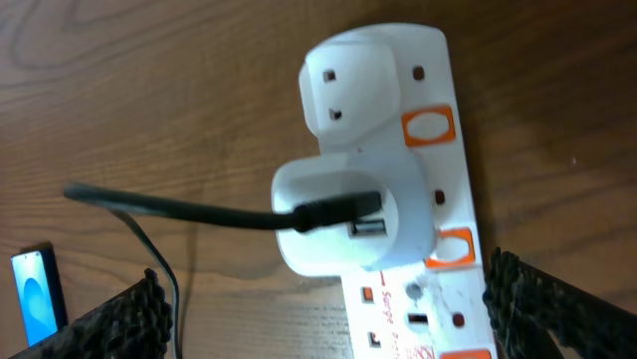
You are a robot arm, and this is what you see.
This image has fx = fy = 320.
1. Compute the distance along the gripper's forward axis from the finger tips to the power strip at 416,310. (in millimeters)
Something like 39 millimeters.
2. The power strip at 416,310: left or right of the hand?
Right for the power strip at 416,310.
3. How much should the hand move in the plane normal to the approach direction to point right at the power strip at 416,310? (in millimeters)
Shift 47 millimeters right and 47 millimeters down.
